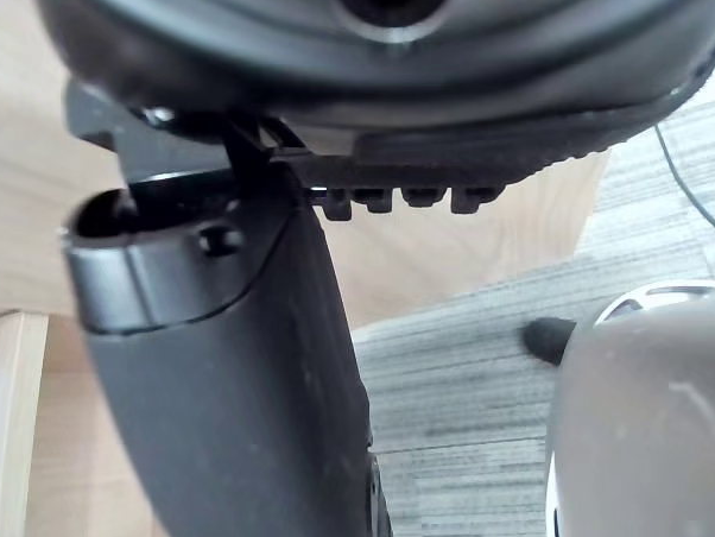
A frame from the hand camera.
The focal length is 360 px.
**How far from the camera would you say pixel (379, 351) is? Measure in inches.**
Somewhere near 25.1 inches.

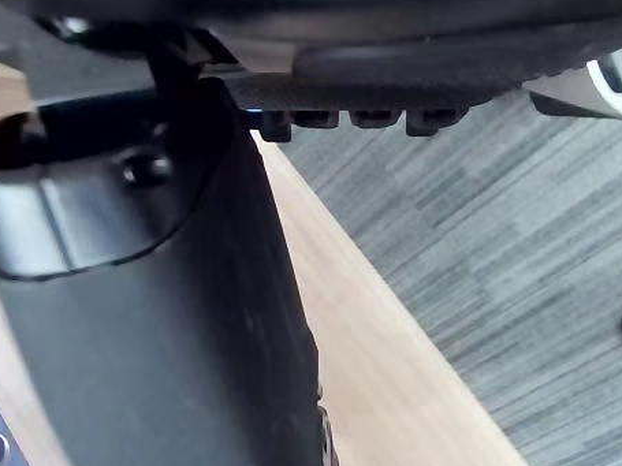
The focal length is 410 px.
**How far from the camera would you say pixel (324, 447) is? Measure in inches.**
Somewhere near 3.2 inches.

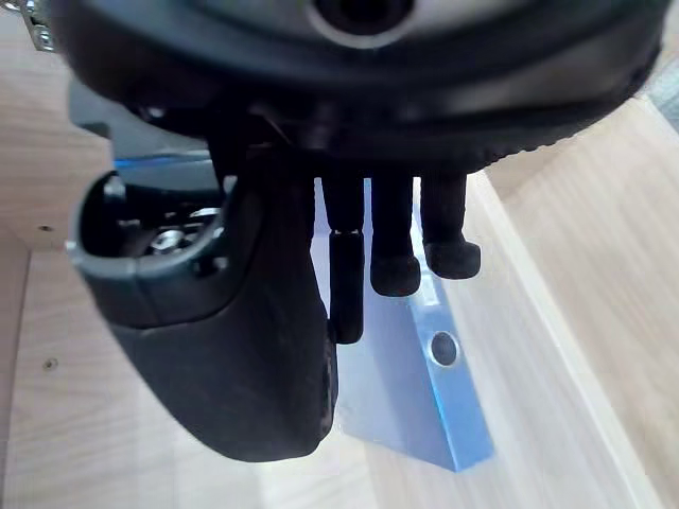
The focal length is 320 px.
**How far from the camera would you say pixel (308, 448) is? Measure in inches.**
Somewhere near 3.1 inches.

